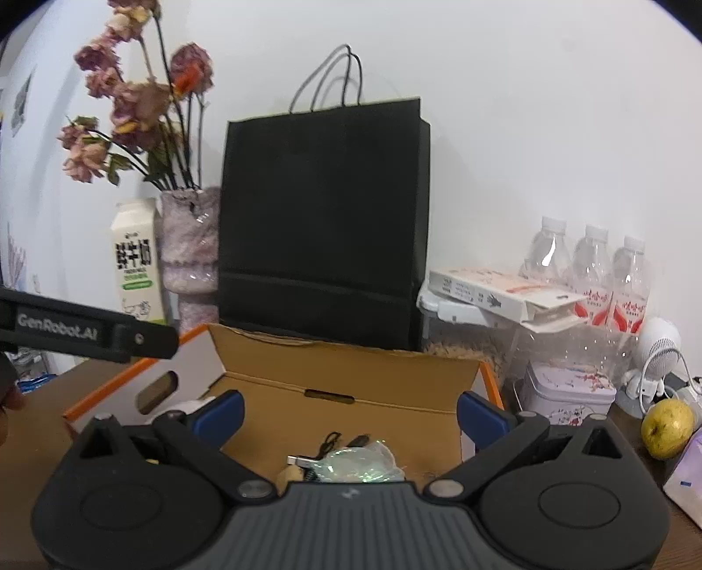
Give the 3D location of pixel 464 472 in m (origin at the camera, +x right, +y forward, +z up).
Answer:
(0.024, 0.061, -0.034)

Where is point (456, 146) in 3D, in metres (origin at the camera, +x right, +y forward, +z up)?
(0.131, 0.356, 0.215)

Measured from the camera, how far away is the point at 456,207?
38.2 cm

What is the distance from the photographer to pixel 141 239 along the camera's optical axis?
385mm

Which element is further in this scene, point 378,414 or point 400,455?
point 378,414

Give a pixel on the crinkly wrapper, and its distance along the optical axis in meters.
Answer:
[359,464], 0.196 meters

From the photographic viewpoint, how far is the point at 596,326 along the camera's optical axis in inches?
12.32

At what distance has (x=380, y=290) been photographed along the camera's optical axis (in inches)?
12.83

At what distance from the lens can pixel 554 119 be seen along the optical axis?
296 millimetres

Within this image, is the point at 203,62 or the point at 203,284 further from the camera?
the point at 203,284

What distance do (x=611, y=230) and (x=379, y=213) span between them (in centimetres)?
31.1

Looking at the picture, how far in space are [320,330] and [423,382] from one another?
12.6 centimetres

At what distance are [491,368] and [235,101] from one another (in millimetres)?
539

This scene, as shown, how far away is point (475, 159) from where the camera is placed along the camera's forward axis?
0.353m

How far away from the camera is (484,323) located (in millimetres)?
296

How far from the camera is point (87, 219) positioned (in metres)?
0.651

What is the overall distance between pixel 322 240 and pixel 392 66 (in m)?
0.270

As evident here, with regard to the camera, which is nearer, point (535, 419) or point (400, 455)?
point (535, 419)
